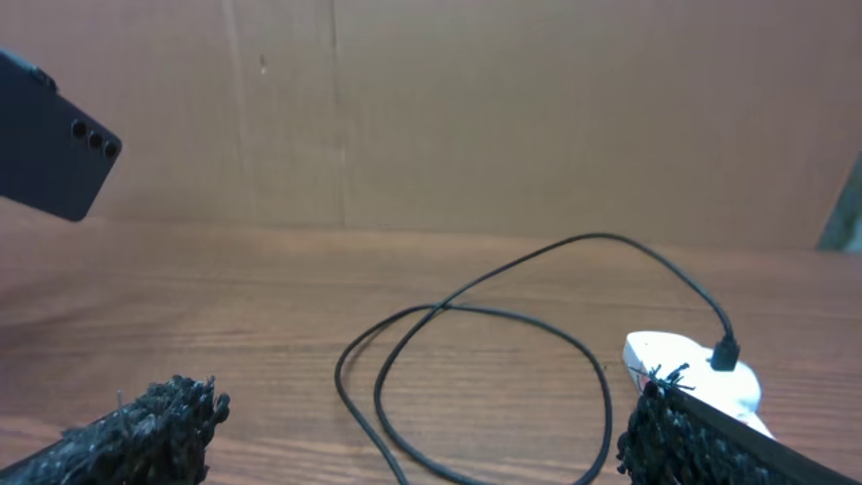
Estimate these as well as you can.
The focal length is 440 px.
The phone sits 0.342 m from the gripper's fingertips.
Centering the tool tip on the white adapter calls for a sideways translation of 0.192 m to the right.
